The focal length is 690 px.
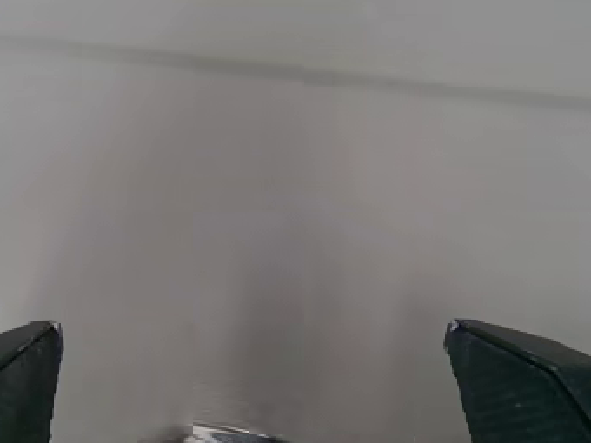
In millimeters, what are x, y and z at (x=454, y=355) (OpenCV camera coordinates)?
(23, 19, 101)

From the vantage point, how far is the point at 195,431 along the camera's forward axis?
0.12 metres

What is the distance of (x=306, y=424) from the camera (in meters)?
0.12

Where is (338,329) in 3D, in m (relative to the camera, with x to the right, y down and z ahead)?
(0.008, 0.020, 0.128)

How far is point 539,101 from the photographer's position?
0.15 metres

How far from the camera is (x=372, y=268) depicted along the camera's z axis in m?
0.13

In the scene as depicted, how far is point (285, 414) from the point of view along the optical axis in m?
0.12

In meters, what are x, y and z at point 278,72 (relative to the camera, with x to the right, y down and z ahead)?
(-0.004, -0.034, 0.166)

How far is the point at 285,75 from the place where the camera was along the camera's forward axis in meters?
0.17

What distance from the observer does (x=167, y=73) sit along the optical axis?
0.17m

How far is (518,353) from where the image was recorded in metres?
0.09

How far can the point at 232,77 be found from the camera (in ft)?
0.55
